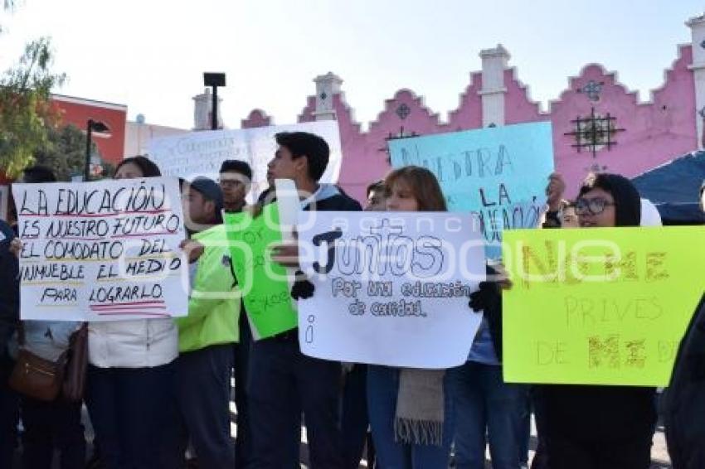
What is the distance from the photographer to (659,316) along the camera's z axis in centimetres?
282

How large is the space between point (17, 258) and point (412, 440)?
7.64 feet

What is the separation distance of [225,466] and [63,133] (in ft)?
84.6

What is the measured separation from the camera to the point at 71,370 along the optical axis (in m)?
3.78

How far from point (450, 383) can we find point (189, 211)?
1772 mm

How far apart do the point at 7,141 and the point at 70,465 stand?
1273cm

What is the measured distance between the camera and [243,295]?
367 cm

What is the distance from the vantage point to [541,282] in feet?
9.61

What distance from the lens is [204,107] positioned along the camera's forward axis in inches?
1095

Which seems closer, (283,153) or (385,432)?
(385,432)

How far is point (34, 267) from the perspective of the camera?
3.86 m

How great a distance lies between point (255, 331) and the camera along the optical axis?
3.56 m

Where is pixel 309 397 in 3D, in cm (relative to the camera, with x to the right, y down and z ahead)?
(-20, 76, 345)

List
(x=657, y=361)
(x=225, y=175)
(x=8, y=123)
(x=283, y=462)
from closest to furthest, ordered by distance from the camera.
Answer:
(x=657, y=361) → (x=283, y=462) → (x=225, y=175) → (x=8, y=123)

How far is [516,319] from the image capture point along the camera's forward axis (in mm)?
2934

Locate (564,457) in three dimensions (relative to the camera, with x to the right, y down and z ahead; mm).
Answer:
(790, 833, 2752)

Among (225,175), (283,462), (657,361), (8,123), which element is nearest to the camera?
(657,361)

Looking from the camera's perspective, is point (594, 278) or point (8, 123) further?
point (8, 123)

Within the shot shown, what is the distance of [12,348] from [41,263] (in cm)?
70

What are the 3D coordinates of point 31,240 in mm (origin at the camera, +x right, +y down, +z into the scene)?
(-1684, 33, 3877)

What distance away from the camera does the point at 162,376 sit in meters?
3.76

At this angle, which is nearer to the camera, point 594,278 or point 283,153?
point 594,278

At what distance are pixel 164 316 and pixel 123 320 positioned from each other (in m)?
0.22
